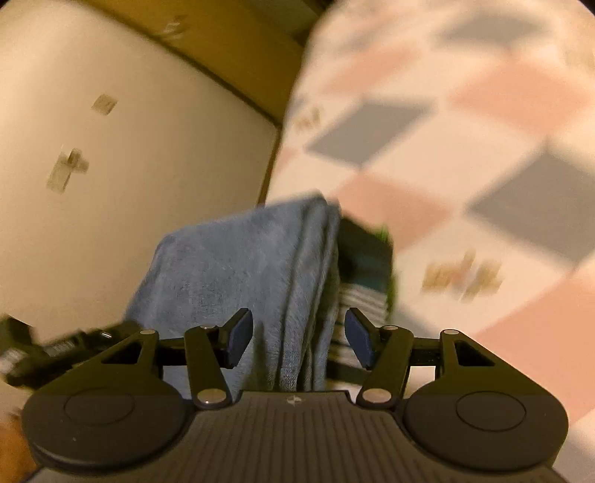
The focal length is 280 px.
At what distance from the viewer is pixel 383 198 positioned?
333mm

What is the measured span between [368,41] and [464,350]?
1.981 feet

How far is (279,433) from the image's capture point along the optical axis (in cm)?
4.6

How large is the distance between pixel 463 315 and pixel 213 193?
1.198 meters

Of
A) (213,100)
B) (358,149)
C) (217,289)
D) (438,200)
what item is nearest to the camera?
(217,289)

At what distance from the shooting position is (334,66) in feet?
1.616

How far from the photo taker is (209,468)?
3.6 cm

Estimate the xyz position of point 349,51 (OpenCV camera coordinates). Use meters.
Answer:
(0.109, -0.437, 0.471)

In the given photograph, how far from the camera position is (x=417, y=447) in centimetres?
4.1

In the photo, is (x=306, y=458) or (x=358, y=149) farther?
(x=358, y=149)

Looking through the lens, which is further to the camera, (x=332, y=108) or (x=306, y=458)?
(x=332, y=108)

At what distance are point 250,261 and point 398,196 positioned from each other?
0.753 feet

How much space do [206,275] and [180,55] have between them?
1.477m

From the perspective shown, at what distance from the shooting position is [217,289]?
159 millimetres

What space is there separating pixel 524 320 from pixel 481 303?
4.8cm

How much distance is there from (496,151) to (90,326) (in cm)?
123.4

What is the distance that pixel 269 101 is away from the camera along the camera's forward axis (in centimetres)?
137.2

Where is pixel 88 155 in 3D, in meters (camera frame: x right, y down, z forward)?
(-0.832, -0.393, 0.810)

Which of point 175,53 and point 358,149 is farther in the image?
point 175,53

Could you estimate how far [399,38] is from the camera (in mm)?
371

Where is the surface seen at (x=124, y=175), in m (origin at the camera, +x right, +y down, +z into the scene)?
(-0.706, -0.324, 0.929)

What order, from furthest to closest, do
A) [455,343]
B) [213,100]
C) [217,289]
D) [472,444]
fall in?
[213,100]
[217,289]
[455,343]
[472,444]

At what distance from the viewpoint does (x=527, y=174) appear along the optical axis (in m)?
0.211
